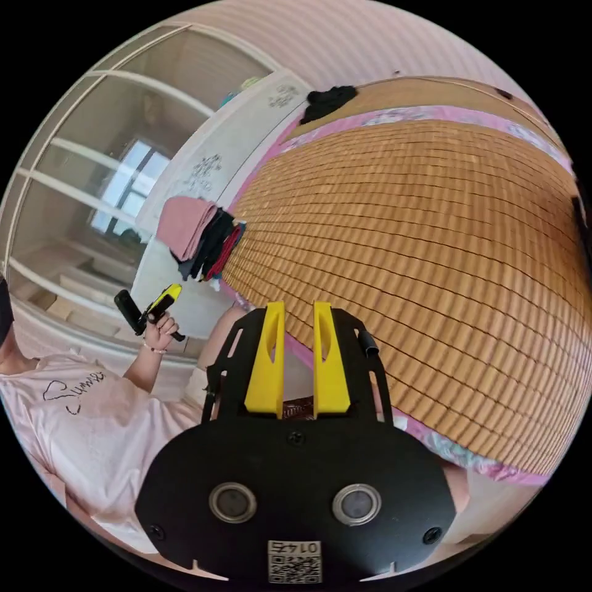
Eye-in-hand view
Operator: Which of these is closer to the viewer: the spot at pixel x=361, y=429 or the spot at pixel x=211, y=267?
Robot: the spot at pixel x=361, y=429
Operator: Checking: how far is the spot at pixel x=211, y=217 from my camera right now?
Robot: approximately 601 millimeters
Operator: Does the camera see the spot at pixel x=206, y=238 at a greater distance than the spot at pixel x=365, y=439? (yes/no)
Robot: yes
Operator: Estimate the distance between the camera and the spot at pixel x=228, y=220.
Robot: approximately 646 millimeters
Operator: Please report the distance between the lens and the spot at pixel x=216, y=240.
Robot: approximately 677 millimeters
